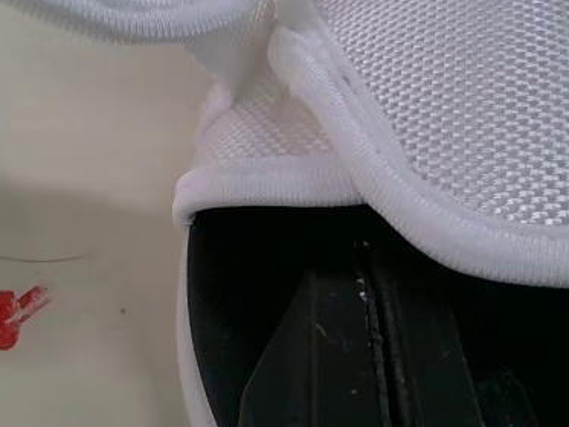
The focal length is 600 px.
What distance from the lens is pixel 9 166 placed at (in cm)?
13.4

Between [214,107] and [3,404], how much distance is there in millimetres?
61

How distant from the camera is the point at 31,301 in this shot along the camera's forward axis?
11.4 centimetres

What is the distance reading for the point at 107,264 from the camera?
0.393ft

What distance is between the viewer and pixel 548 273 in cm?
6.4

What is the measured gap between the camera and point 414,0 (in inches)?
3.57

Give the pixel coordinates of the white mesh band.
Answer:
[534,80]

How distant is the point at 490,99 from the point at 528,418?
0.126 ft

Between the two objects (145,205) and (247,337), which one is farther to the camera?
(145,205)

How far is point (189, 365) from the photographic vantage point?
101 millimetres

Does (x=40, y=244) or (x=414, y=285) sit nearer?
(x=414, y=285)

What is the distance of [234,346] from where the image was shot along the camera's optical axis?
3.72 inches

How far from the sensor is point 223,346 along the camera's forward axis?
0.095m

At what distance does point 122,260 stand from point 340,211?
0.050 metres

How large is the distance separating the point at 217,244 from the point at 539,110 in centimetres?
5.4

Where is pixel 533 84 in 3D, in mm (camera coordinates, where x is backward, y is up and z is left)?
(-75, 16, -31)

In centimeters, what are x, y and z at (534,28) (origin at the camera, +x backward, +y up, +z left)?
(-8.0, 2.5, -3.4)

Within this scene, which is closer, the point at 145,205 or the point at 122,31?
the point at 122,31
